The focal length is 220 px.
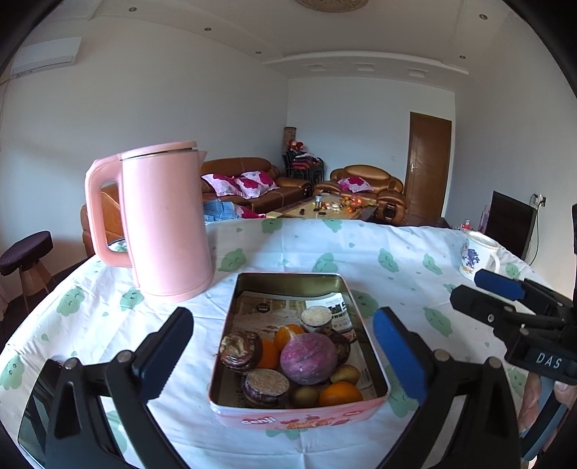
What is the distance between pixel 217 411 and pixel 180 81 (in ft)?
10.328

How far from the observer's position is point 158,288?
0.290 meters

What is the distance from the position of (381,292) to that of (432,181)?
4.313 meters

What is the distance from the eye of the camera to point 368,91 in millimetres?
3314

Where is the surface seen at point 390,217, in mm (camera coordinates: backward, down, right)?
(-3048, -454, 1639)

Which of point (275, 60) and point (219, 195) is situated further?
point (275, 60)

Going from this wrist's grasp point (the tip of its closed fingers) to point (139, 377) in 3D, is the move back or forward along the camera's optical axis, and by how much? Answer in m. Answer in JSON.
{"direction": "back", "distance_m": 0.075}

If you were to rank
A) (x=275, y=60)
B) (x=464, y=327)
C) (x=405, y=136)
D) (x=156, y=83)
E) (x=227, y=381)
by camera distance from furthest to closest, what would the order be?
(x=405, y=136)
(x=275, y=60)
(x=156, y=83)
(x=464, y=327)
(x=227, y=381)

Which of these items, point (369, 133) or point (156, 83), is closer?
point (156, 83)

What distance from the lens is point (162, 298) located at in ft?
0.966

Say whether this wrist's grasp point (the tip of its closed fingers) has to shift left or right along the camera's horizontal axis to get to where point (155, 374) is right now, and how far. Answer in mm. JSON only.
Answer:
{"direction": "left", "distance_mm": 48}

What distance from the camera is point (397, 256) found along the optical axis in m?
0.445

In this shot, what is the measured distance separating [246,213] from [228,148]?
1961 millimetres

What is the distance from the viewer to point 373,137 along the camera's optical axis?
3.638m

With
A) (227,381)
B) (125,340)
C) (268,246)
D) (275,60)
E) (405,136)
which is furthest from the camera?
(405,136)

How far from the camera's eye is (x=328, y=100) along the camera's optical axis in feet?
12.253

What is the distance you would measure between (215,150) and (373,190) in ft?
8.394

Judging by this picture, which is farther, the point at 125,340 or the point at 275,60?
the point at 275,60

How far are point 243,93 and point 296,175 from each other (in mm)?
1855

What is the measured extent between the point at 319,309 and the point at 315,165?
4124 millimetres

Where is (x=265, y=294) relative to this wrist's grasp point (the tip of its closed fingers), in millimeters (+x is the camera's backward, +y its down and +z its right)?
(-191, 36, -24)

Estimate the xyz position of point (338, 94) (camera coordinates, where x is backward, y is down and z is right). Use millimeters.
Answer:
(-3597, -3092, 1152)

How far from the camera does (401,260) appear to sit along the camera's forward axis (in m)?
0.440

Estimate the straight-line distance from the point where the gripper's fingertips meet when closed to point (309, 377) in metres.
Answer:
0.084

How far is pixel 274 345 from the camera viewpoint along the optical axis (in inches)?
8.45

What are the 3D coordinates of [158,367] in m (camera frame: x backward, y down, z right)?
(-0.067, 0.047, -0.048)

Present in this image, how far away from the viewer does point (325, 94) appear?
12.175ft
